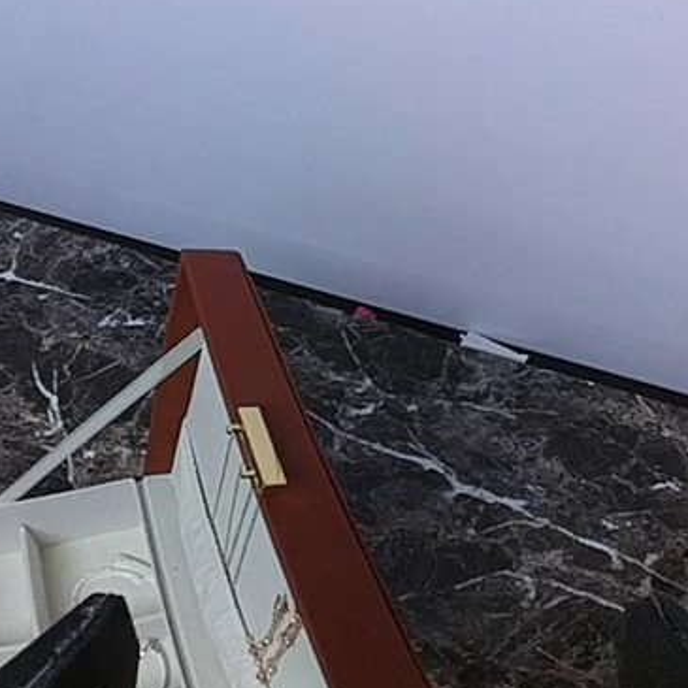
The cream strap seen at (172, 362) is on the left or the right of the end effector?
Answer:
Pretty sure it's left.
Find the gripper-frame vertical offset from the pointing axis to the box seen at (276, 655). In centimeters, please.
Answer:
14.0 centimeters down.
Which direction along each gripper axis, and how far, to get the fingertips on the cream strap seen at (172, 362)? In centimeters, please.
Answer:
Move 10.4 centimeters left, 7.4 centimeters down and 21.2 centimeters forward.
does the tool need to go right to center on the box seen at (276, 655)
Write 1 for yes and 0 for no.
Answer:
0
